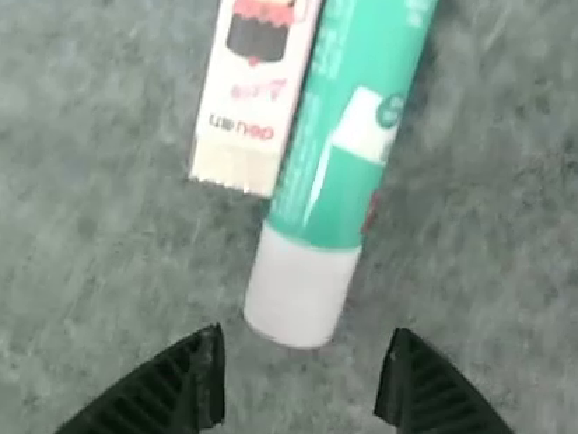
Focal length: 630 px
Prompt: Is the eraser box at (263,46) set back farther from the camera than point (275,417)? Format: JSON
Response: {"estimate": false}

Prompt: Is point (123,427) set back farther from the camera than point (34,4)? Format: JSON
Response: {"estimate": false}

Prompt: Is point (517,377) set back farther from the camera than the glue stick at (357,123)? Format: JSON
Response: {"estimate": true}

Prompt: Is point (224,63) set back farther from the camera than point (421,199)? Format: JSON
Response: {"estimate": false}

